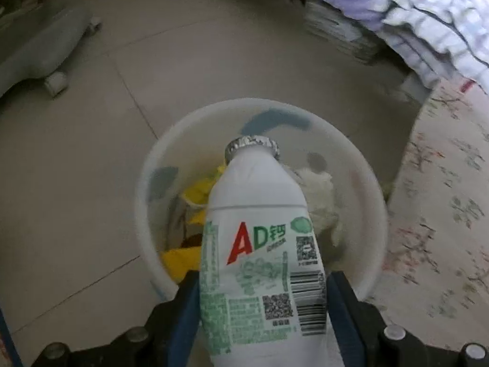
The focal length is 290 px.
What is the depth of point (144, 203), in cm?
17.6
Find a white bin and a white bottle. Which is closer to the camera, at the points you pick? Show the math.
White bin: at (370, 202), depth ≈ 22.3 cm
White bottle: at (259, 268), depth ≈ 11.0 cm
Depths: 11.0 < 22.3
Closer: white bottle
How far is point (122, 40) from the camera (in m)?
0.68
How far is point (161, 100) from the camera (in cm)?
60.6
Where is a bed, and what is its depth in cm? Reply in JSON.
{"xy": [474, 212], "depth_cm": 23.0}
